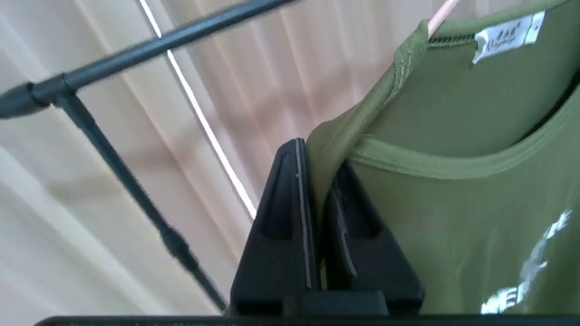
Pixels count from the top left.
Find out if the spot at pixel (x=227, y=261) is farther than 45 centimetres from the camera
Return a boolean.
True
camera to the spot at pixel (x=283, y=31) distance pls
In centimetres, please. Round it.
58
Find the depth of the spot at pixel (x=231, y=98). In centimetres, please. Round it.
63
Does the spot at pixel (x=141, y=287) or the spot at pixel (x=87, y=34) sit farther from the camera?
spot at pixel (x=141, y=287)
